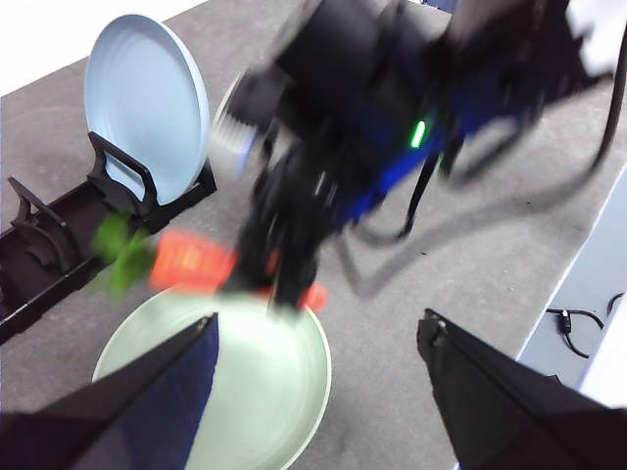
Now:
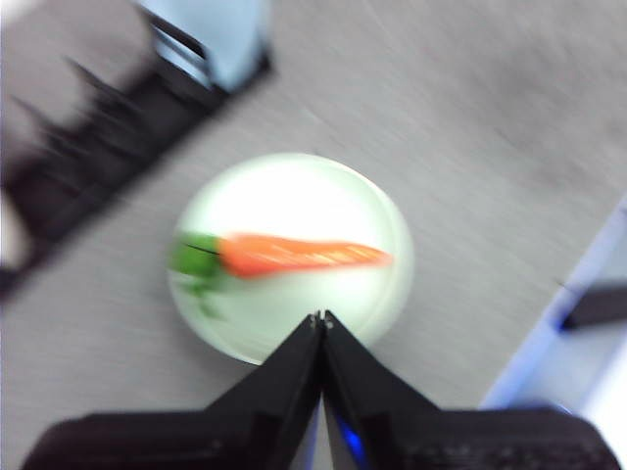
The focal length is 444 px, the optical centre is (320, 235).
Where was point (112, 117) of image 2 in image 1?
[43, 230]
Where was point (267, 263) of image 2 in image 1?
hidden
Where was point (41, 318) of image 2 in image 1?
out of view
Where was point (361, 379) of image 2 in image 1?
on the gripper
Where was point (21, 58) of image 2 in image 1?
out of view
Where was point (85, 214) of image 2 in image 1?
[3, 333]
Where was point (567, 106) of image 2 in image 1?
[477, 225]
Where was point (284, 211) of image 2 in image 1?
hidden
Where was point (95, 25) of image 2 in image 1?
[36, 137]
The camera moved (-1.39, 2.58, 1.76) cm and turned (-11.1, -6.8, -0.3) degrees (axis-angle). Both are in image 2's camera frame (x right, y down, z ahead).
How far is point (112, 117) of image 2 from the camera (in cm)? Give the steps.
Same point in image 1: (43, 230)
Lens distortion: small
With the camera's turn undone = (43, 230) rotated by (11.1, 6.8, 0.3) degrees = (107, 144)
Parallax in y = 144 - 117 = 27 px
Pixels from centre = 144 - 235 = -91 px
Depth = (focal length * move down - pixels from centre * move ahead) / parallax = (444 * 2.58 - (-91) * 1.76) / 27 = (1145.52 - (-160.16)) / 27 = 1305.68 / 27 = 48.4 cm
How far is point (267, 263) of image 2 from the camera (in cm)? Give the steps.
Same point in image 1: hidden, so can't triangulate
Estimated depth: about 38.5 cm
